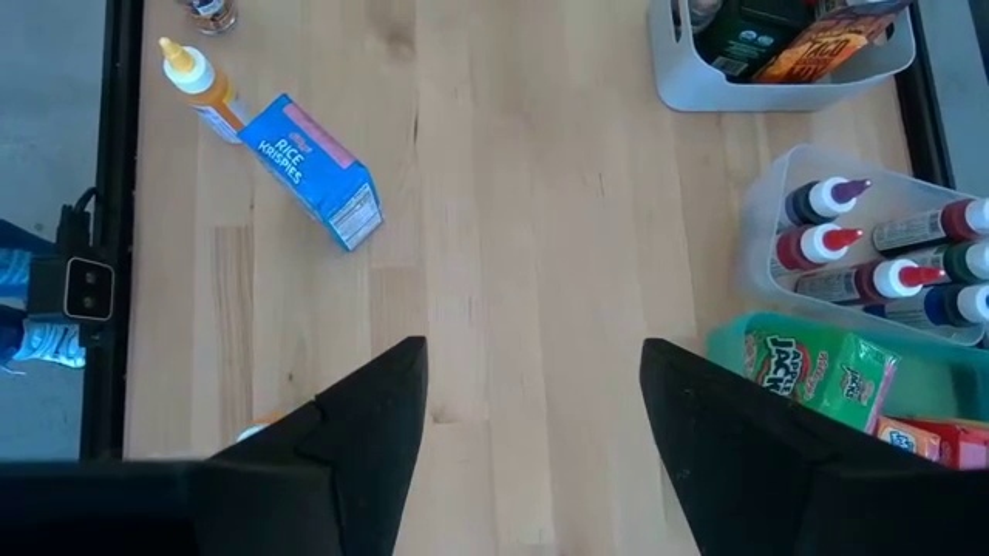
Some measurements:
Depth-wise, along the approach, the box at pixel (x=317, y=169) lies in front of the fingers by 21 cm.
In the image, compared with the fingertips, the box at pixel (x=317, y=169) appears higher.
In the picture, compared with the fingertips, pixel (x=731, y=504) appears lower.
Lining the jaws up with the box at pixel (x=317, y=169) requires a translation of 12 cm left and 1 cm up.
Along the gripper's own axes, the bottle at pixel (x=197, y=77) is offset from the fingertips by 21 cm left, 6 cm up and 27 cm forward.
